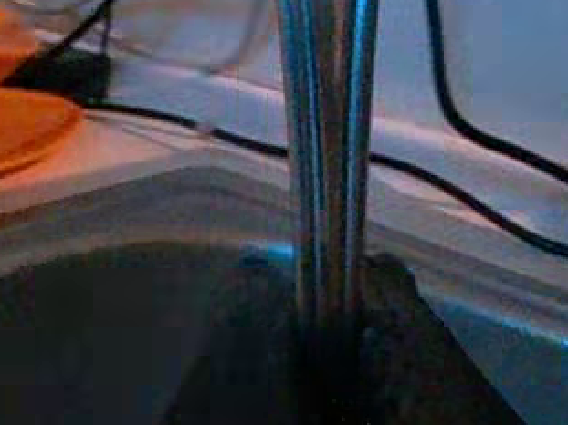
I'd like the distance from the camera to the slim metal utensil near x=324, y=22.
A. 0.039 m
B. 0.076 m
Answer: B
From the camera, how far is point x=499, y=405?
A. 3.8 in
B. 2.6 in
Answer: B
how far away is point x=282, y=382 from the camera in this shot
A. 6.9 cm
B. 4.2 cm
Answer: A
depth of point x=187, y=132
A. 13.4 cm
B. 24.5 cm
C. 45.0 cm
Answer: C
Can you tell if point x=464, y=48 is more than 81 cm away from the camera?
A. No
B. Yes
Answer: A
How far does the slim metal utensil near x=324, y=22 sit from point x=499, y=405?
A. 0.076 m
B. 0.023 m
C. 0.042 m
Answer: C
